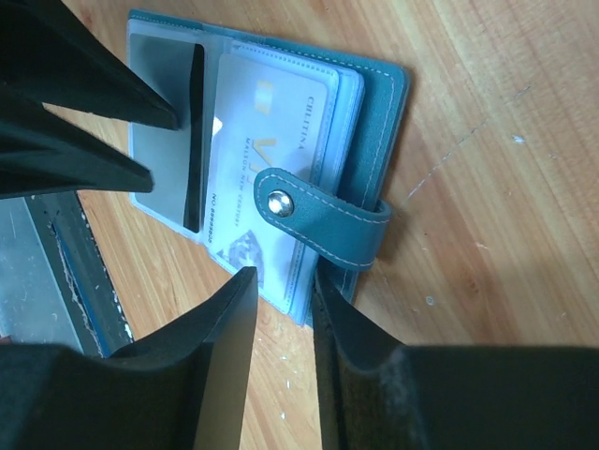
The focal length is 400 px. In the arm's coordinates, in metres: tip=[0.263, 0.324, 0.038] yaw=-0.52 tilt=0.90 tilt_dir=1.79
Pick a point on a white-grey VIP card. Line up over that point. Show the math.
White-grey VIP card: pixel (270, 100)
Where the gripper would land: (292, 271)
Offset right in the image ≈ -0.010 m
Offset up in the image ≈ 0.062 m
Image right, in the arm's axes = (cos(yaw), sin(yaw)) = (cos(-0.52), sin(-0.52)) = (0.868, -0.497)
Image up, in the arm's axes = (-sin(yaw), cos(yaw)) = (0.497, 0.868)
Move = offset right × image right + offset up × image up = -0.010 × (0.868, -0.497) + 0.062 × (0.497, 0.868) = (0.022, 0.059) m
Goal = tip + move = (0.263, 0.324) + (0.022, 0.059) = (0.285, 0.383) m
Distance to move = √(0.022² + 0.059²) = 0.063 m
Already lined up (within 0.02 m)? 0.063 ≥ 0.02, so no
